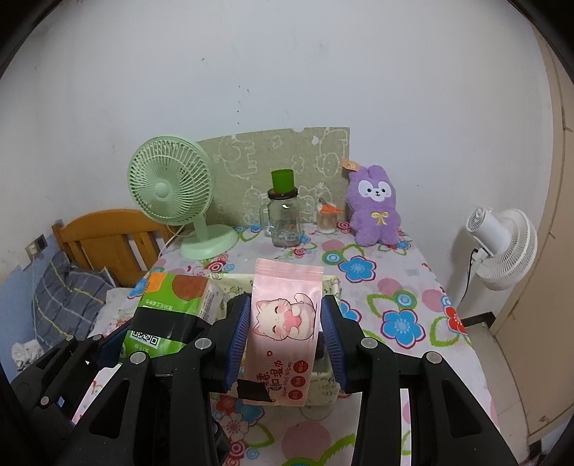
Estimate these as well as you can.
**Question:** ok so the mint-green desk fan at column 172, row 201 and the purple plush rabbit at column 375, row 208, which one is further away from the camera in this shot
Answer in JSON.
**Answer:** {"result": "purple plush rabbit"}

**Question:** ok so the small cotton-swab container at column 327, row 219 and the surface at column 236, row 357, which one is further away from the camera in this shot
Answer in JSON.
**Answer:** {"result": "small cotton-swab container at column 327, row 219"}

**Question:** ok so the wooden bed headboard at column 104, row 240 and the tissue pack at column 169, row 308, which one is further away from the camera in this shot
Answer in JSON.
**Answer:** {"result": "wooden bed headboard"}

**Question:** ok so the surface at column 127, row 242 and the surface at column 390, row 194, which one is further away from the camera in this shot
Answer in JSON.
**Answer:** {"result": "surface at column 127, row 242"}

**Question:** ok so the surface at column 327, row 100 and the surface at column 186, row 153, which one is further away from the camera in this shot
Answer in JSON.
**Answer:** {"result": "surface at column 327, row 100"}

